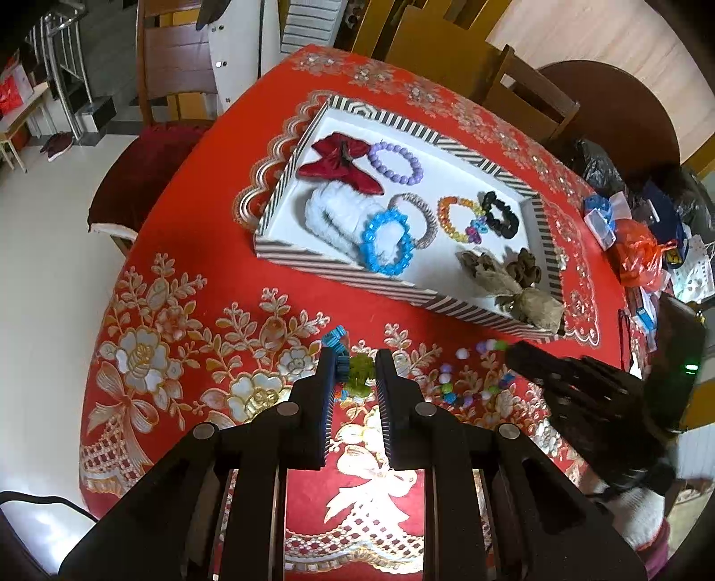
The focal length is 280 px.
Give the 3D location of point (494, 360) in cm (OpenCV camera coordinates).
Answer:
(14.0, 6.8, 24.3)

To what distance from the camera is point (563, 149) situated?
703 mm

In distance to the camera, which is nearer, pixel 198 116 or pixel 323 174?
pixel 323 174

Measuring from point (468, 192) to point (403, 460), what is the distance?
337 millimetres

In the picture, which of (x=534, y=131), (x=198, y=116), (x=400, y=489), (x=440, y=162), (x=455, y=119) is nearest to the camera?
(x=400, y=489)

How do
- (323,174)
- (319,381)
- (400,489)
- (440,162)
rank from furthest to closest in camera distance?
(440,162)
(323,174)
(400,489)
(319,381)

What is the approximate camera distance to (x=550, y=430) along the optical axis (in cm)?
23.4

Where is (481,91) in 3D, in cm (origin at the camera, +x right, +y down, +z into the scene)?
(44.1, -69.4, 69.1)

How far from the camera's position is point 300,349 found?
7.78 inches

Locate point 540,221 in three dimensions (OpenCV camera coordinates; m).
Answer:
(0.263, -0.100, 0.315)

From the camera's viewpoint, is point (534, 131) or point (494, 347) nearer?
point (494, 347)

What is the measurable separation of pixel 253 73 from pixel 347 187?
0.682m

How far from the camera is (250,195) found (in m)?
0.231

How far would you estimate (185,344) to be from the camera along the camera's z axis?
0.174 m

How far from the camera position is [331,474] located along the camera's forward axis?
0.170 meters

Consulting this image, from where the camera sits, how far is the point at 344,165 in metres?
0.233

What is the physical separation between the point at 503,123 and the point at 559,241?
33.8 centimetres

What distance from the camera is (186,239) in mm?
200

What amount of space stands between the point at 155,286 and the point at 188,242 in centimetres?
4.7

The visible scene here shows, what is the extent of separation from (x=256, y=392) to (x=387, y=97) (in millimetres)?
449

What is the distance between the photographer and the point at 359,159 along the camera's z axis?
28.2 cm

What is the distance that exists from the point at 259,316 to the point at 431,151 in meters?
0.292

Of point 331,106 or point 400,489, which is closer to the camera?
point 400,489
